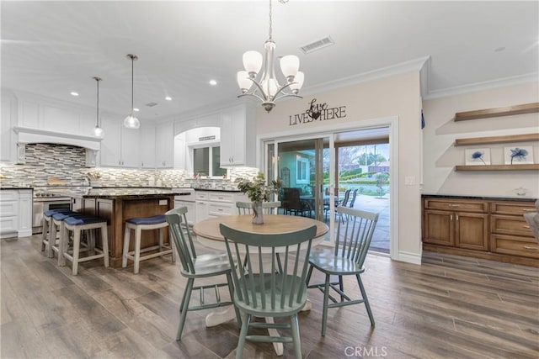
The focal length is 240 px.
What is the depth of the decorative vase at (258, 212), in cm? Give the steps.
Opposite edges: (257, 201), (257, 224)
True span ~ 20.3 cm
Span in the image = 224 - 201 = 23 px
Depth = focal length * true span / span in the image = 240 * 20.3 / 23 = 211.8 cm
